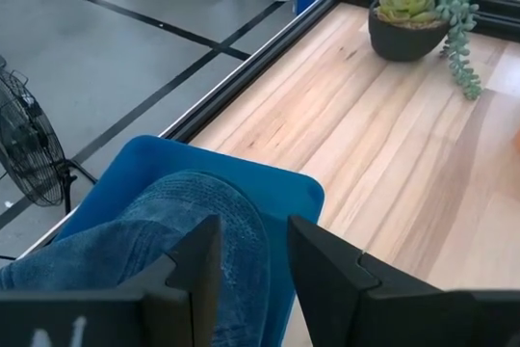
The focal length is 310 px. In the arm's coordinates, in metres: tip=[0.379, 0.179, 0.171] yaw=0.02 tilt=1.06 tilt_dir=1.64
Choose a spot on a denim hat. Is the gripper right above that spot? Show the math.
Denim hat: at (176, 217)
Where the gripper would land: (260, 325)
Error right in the picture: about -0.057 m
Error up in the picture: about 0.071 m
Picture right, in the arm's axes = (cos(yaw), sin(yaw)) = (cos(0.02), sin(0.02)) = (1.000, 0.020)
Picture up, in the arm's axes = (-sin(yaw), cos(yaw)) = (-0.020, 1.000)
Move = error right * picture right + error up * picture up = -0.057 * (1.000, 0.020) + 0.071 * (-0.020, 1.000) = (-0.058, 0.070) m
Goal = tip + move = (0.379, 0.179) + (-0.058, 0.070) = (0.321, 0.249) m
Distance to move = sqrt((-0.058)^2 + 0.070^2) = 0.091 m
Lined up (within 0.02 m)? 0.091 >= 0.02, so no
